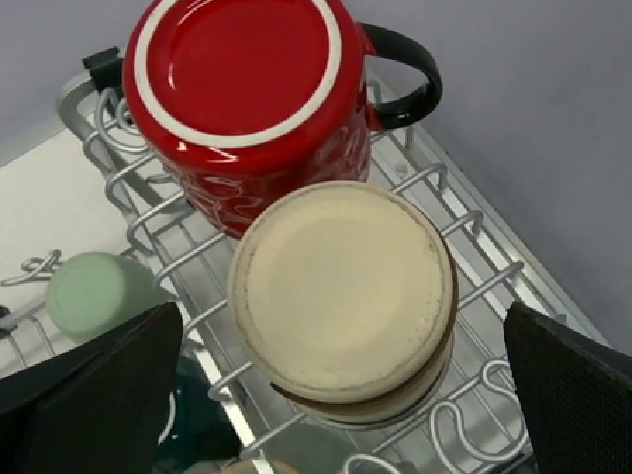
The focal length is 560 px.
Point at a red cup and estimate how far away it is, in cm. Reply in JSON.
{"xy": [245, 83], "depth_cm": 18.0}
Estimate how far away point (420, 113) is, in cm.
25.3
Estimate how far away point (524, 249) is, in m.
0.517
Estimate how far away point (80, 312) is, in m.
0.342
